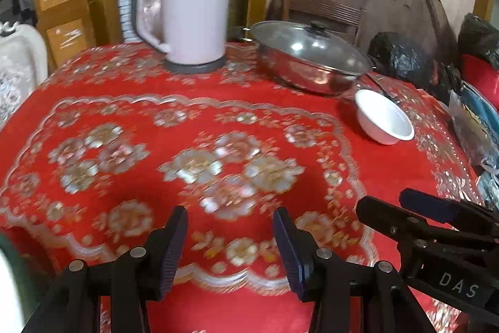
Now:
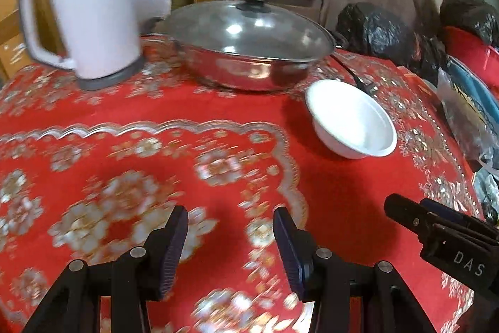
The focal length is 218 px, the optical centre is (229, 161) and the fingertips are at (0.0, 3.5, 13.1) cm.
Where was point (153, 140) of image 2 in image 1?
[250, 114]
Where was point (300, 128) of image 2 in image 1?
[349, 121]
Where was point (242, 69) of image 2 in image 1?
[310, 75]
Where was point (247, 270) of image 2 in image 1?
[326, 200]
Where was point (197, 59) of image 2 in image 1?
[277, 62]
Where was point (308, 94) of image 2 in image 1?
[356, 96]
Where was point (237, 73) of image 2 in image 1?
[305, 77]
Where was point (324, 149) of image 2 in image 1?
[365, 135]
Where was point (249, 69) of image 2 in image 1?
[314, 75]
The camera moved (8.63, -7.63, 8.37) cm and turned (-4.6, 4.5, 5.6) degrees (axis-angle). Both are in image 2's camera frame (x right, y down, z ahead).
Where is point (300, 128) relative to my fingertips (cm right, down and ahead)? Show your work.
Same point in image 1: (349, 121)
Lens distortion: too large to triangulate
Depth by eye ≈ 26.8 cm
Right of the camera ≈ 9.2 cm
Down from the camera ≈ -4.2 cm
From the fingertips = (right, down, depth) - fingertips = (9.2, -4.2, 26.8) - (0.0, 3.5, 13.1) = (9.2, -7.7, 13.7) cm
Would closing now pinch that exact spot? no
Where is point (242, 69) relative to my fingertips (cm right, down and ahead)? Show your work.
Same point in image 1: (310, 75)
Lens distortion: too large to triangulate
Depth by eye ≈ 24.4 cm
Right of the camera ≈ 1.6 cm
Down from the camera ≈ -10.9 cm
From the fingertips = (right, down, depth) - fingertips = (1.6, -10.9, 24.4) - (0.0, 3.5, 13.1) = (1.6, -14.4, 11.3) cm
Would closing now pinch that exact spot? no
